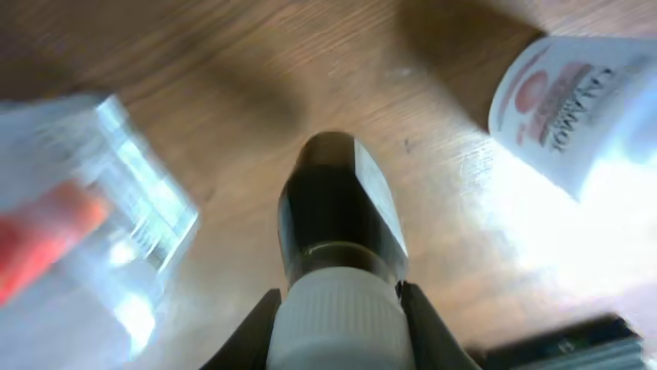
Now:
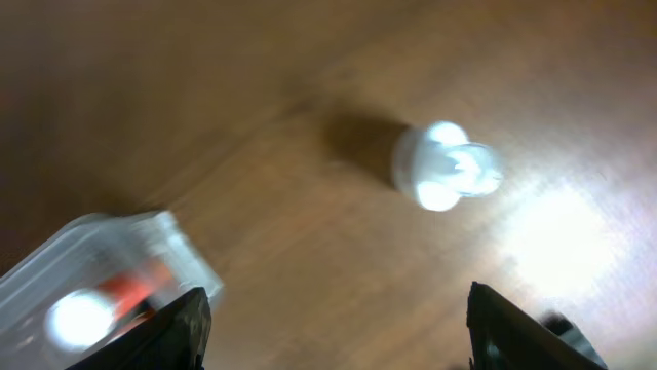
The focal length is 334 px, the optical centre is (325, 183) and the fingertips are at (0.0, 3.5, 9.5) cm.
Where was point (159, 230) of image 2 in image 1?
[100, 133]
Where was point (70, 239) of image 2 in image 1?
out of view
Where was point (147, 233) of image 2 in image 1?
[78, 140]
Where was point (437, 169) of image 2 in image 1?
out of view
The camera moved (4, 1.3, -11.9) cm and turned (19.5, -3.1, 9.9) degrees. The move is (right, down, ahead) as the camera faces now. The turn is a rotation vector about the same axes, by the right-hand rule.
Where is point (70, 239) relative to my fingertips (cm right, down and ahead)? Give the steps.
In image 1: out of view, so can't triangulate
Depth by eye ≈ 26.1 cm
Right of the camera ≈ -20.2 cm
Down from the camera ≈ 4.4 cm
From the fingertips = (right, down, depth) − fingertips = (-20.2, 4.4, 26.1) − (0.0, 3.5, 9.5) = (-20.2, 0.9, 16.6) cm
Is that point where the fingertips would close? no
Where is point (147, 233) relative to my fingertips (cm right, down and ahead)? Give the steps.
In image 1: (78, 140)
Lens distortion: small
Without the rotation = (78, 140) rotated by (-19.5, 3.1, -9.9) degrees = (103, 296)
Parallax in y = 296 − 233 = 63 px
Pixels from centre = 296 − 183 = 113 px
Depth = (focal length × move down − pixels from centre × move ahead) ÷ parallax = (334 × 1.3 − 113 × (-11.9)) ÷ 63 = (434.2 − (-1344.7)) ÷ 63 = 1778.9 ÷ 63 = 28.2 cm
Right of the camera = (x − centre x) × depth ÷ focal length = (147 − 325) × 28.2 ÷ 334 = -15.0 cm
Down from the camera = (y − centre y) × depth ÷ focal length = (233 − 183) × 28.2 ÷ 334 = 4.2 cm
From the fingertips = (right, down, depth) − fingertips = (-15.0, 4.2, 28.2) − (0.0, 3.5, 9.5) = (-15.0, 0.7, 18.7) cm
Is that point where the fingertips would close? no
